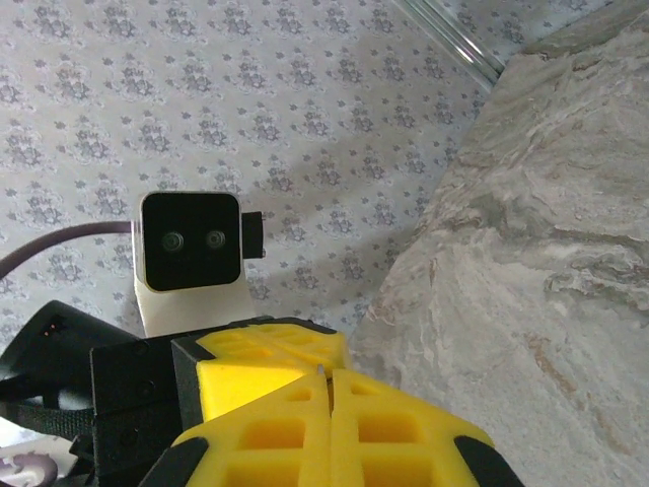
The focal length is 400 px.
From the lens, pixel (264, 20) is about 63.4cm away.
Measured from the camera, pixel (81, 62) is 56.4cm away.
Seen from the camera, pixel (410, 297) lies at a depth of 56.4cm.
